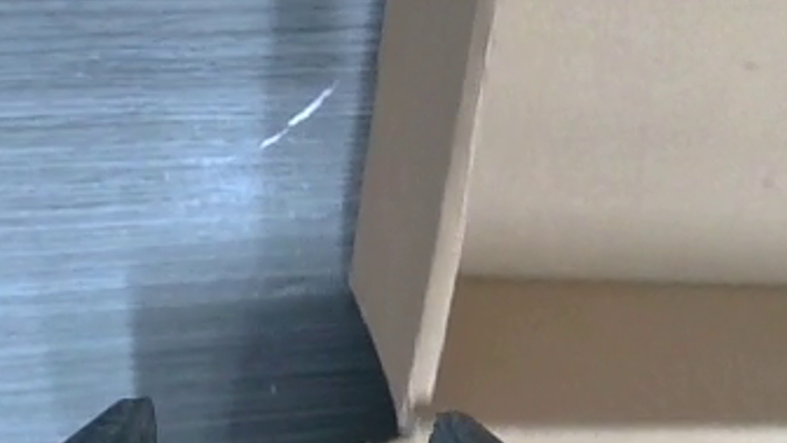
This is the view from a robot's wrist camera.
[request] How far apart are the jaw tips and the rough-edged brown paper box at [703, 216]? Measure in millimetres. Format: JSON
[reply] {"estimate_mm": 160}
